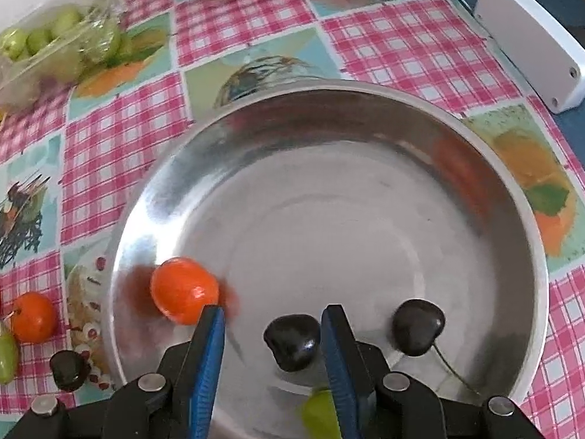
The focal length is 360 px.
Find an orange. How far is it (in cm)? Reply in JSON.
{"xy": [182, 287], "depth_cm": 17.1}
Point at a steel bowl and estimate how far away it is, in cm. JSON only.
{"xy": [315, 195], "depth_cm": 20.6}
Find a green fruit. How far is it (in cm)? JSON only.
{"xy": [318, 414], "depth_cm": 14.3}
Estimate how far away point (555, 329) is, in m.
0.14
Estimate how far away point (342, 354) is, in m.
0.09
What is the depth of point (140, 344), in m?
0.18
